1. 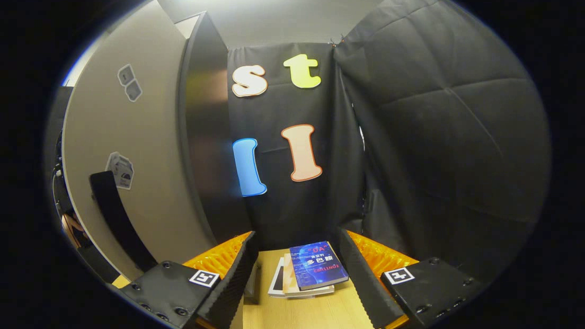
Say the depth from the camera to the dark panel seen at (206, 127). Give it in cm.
The dark panel seen at (206, 127) has a depth from the camera of 37.0 centimeters.
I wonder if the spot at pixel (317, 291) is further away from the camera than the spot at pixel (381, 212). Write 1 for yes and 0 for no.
0
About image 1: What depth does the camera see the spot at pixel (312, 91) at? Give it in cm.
The distance from the camera to the spot at pixel (312, 91) is 86.1 centimeters.
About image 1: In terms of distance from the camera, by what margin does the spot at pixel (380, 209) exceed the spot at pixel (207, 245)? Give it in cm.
From the viewpoint, the spot at pixel (380, 209) is farther than the spot at pixel (207, 245) by approximately 48.4 centimeters.
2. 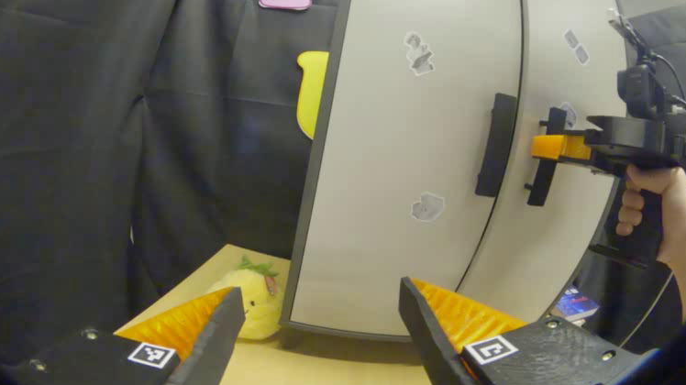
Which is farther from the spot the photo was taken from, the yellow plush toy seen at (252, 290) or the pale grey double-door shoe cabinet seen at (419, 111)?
Comparing how far the yellow plush toy seen at (252, 290) and the pale grey double-door shoe cabinet seen at (419, 111) are from the camera, the farther is the yellow plush toy.
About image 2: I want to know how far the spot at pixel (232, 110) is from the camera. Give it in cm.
From where the picture was taken, the spot at pixel (232, 110) is about 82.1 centimeters away.
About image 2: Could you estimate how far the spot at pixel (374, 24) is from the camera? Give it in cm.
In camera coordinates, the spot at pixel (374, 24) has a depth of 32.2 centimeters.
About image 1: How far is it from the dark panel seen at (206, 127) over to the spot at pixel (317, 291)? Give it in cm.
Measured in 3D, the distance from the dark panel seen at (206, 127) to the spot at pixel (317, 291) is 64.8 centimeters.
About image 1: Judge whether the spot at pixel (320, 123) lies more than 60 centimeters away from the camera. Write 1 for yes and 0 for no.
1
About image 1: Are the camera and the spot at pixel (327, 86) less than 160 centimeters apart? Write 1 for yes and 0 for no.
1
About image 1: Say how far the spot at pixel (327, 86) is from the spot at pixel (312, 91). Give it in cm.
The spot at pixel (327, 86) and the spot at pixel (312, 91) sit about 10.4 centimeters from each other.
